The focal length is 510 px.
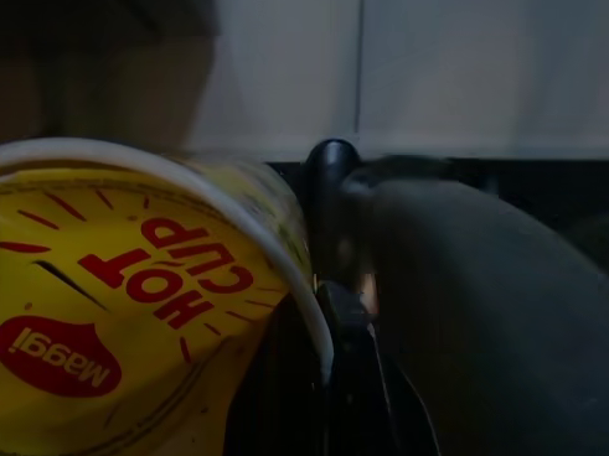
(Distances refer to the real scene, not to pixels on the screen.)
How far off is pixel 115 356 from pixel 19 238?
3.6cm

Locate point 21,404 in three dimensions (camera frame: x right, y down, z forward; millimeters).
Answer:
(-58, 36, 99)

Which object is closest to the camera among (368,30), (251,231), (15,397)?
(251,231)

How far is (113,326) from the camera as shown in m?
0.11

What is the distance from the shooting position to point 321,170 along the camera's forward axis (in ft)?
1.96

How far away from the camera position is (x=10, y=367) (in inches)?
3.83

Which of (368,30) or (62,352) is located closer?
(62,352)

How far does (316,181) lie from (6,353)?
1.707 feet

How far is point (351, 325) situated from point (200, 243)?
0.132ft

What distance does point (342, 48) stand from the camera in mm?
611

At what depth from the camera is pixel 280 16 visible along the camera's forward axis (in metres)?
0.59

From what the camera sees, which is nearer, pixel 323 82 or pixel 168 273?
pixel 168 273

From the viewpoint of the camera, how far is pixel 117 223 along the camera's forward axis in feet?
0.32

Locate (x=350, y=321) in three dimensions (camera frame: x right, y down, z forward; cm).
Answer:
(0.7, 1.5, 8.3)

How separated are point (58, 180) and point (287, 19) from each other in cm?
56.9

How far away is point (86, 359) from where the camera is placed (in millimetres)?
106

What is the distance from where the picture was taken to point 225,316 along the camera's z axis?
121mm

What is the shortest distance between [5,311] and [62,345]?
0.01 meters

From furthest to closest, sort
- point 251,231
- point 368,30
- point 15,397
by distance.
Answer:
point 368,30 → point 15,397 → point 251,231

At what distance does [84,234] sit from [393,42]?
1.923 feet

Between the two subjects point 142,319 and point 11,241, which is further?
point 142,319

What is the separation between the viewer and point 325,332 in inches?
3.12

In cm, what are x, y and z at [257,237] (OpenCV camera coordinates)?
(-0.7, 0.1, 7.6)
